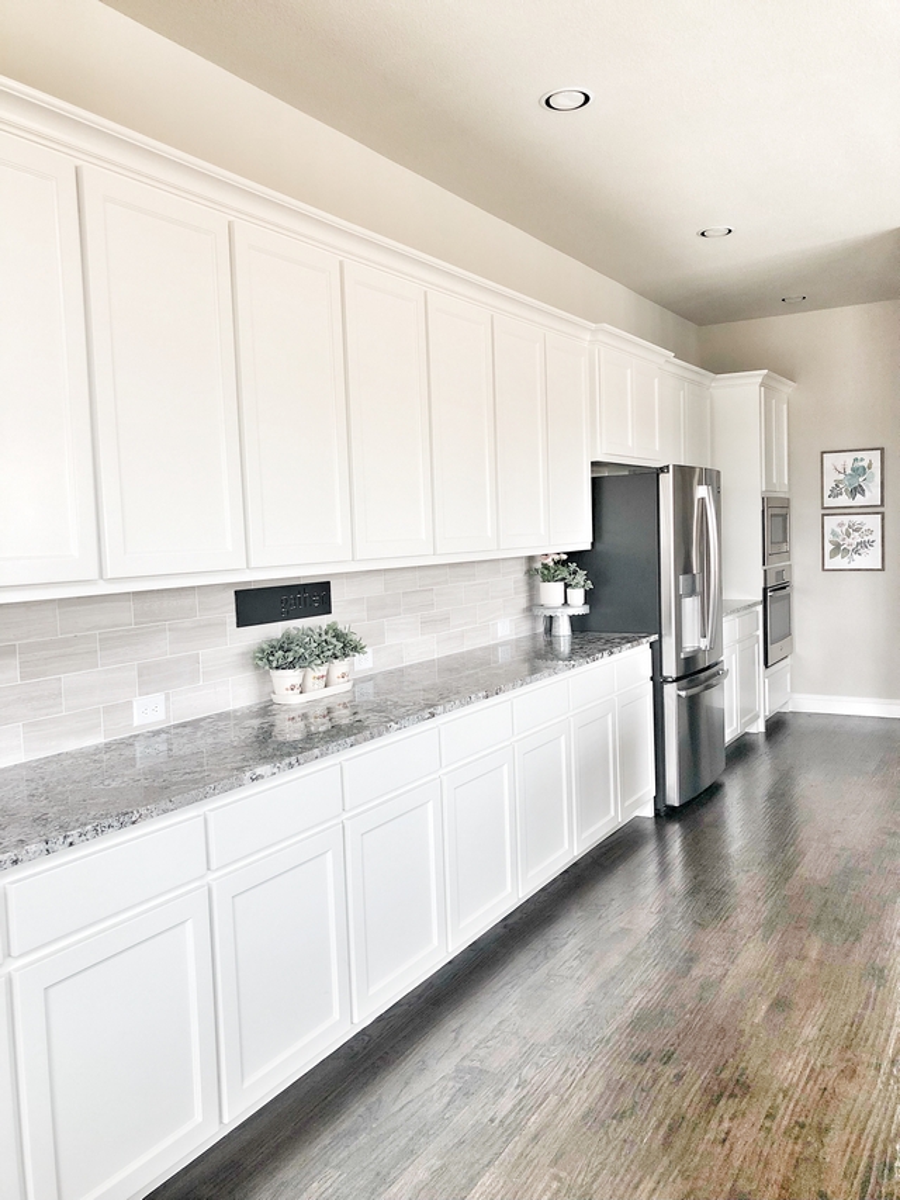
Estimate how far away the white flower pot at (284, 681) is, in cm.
291.6
